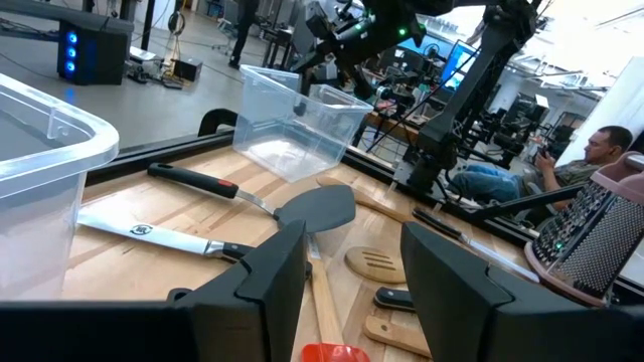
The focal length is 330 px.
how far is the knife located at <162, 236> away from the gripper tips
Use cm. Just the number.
27.1
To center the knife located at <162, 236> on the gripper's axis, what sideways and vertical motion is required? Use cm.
left: 17.0, down: 10.2
